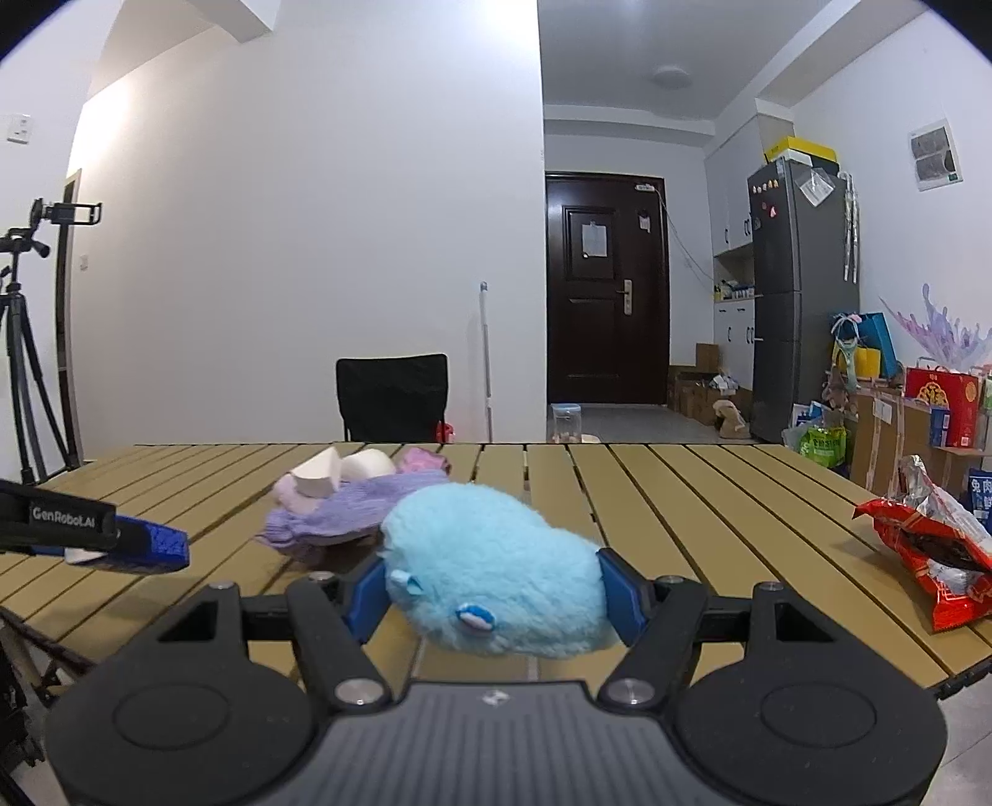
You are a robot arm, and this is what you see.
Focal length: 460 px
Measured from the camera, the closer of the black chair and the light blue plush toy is the light blue plush toy.
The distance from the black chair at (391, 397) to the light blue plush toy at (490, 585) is 133.6 cm.
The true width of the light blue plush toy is 6.1 cm.
